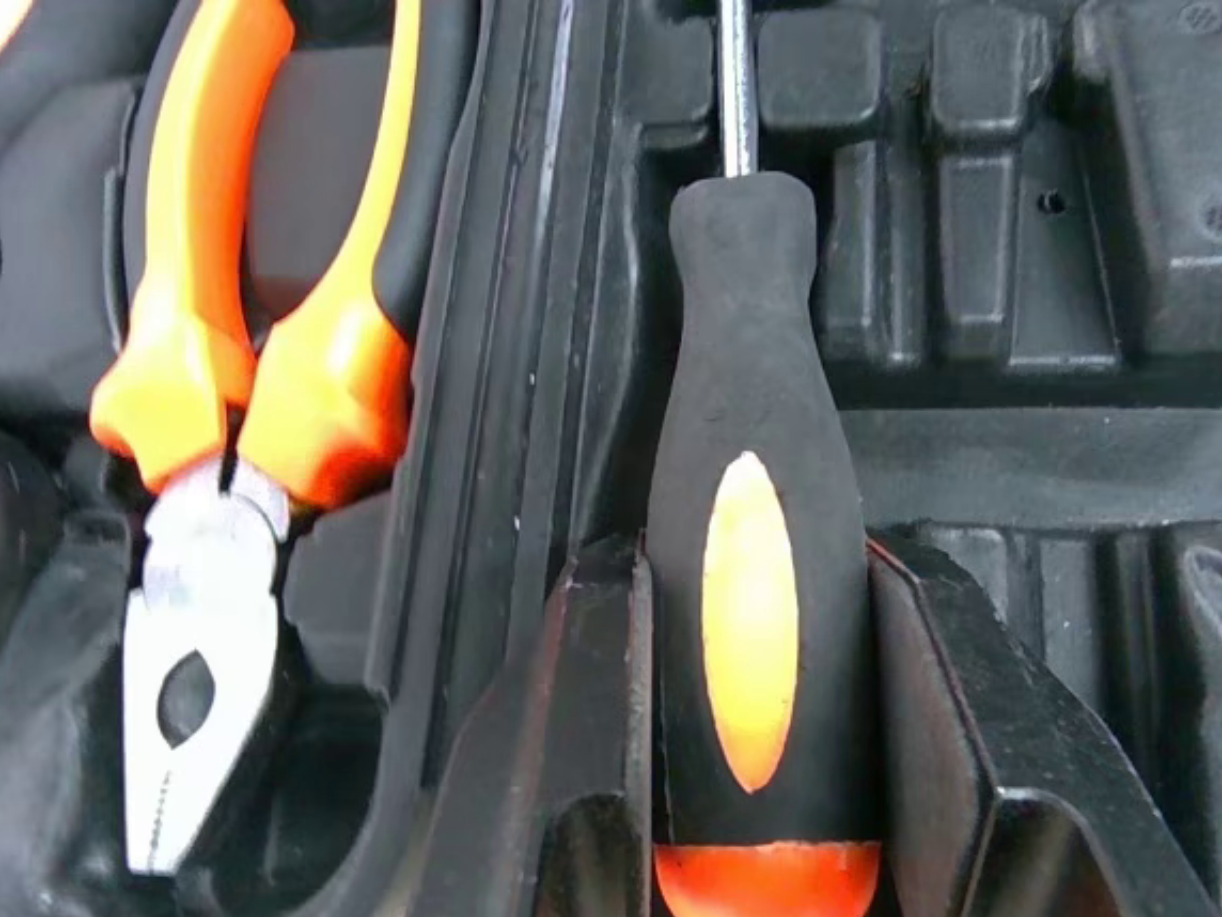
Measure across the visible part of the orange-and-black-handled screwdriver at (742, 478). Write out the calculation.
Actual span ≈ 2.0 cm
Endpoints: (652, 481), (853, 476)
Span in pixels = √((853 − 652)² + (481 − 476)²) = 201 px
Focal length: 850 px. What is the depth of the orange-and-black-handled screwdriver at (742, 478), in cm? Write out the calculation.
Depth = focal length × actual span / span in pixels = 850 × 2.0 / 201 = 8.5 cm
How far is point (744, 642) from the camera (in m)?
0.077
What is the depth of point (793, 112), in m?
0.114
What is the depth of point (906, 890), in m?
0.070
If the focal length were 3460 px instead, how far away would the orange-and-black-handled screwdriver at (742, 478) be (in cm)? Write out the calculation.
Depth = focal length × actual span / span in pixels = 3460 × 2.0 / 201 = 34.4 cm
